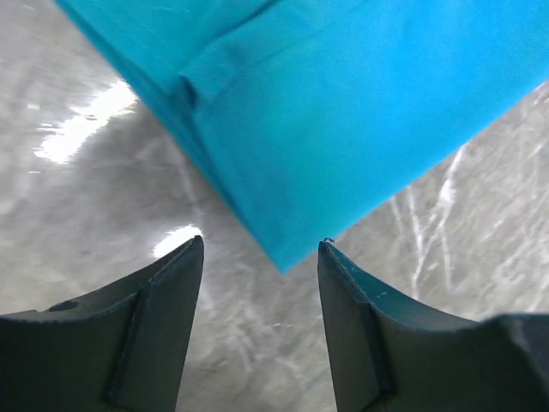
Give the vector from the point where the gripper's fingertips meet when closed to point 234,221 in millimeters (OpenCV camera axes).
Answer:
(-15, -10, 37)

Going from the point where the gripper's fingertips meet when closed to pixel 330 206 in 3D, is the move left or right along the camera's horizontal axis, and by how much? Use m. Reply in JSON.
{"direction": "right", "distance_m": 0.039}

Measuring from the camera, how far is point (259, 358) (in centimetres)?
22.4

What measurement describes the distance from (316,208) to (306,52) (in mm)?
82

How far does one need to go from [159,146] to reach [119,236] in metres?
0.051

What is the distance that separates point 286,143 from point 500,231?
190 mm

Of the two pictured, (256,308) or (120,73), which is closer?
(120,73)

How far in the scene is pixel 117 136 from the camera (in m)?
0.154

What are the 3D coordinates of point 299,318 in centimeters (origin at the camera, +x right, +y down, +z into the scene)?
(1.8, 7.3, 22.3)

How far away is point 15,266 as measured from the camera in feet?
0.525

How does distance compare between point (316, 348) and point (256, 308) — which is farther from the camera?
point (316, 348)

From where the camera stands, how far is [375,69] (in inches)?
6.91

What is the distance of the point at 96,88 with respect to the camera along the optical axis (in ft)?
0.477

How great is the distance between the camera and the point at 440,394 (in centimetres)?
4.7

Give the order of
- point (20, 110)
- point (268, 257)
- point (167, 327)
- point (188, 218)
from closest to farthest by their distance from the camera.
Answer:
point (167, 327), point (20, 110), point (188, 218), point (268, 257)

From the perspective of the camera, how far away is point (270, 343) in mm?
223

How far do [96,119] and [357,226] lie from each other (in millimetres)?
155

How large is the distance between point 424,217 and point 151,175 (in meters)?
0.174

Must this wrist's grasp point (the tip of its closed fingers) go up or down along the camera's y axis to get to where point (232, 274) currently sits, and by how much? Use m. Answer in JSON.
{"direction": "down", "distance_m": 0.021}

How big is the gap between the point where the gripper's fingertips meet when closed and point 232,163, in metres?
0.048

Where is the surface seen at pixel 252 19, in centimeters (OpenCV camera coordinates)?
(-0.9, -8.4, 14.8)

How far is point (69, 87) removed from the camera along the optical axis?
0.468 feet

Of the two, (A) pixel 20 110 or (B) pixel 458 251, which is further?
(B) pixel 458 251

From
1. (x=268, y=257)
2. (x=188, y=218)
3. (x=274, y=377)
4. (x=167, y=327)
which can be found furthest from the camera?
(x=274, y=377)

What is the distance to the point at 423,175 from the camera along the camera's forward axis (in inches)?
8.40

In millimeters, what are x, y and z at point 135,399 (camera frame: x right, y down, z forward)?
(-34, 47, 81)

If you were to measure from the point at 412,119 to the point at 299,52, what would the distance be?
0.257ft
